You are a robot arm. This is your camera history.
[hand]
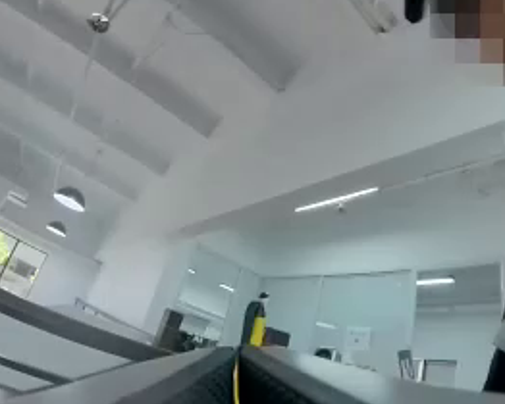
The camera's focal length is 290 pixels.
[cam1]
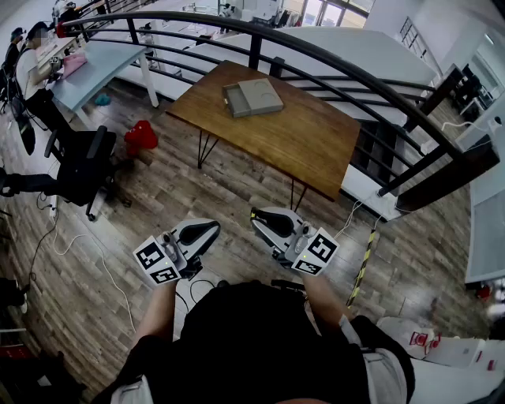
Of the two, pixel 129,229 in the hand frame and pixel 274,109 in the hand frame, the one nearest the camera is pixel 274,109 in the hand frame.
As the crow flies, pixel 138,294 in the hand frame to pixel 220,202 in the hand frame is 7 ft.
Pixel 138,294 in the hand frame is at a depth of 13 ft.
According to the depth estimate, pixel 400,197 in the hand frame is 11 ft from the camera.
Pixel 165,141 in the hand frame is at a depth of 15 ft.
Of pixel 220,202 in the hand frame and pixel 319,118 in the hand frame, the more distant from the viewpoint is pixel 220,202 in the hand frame.
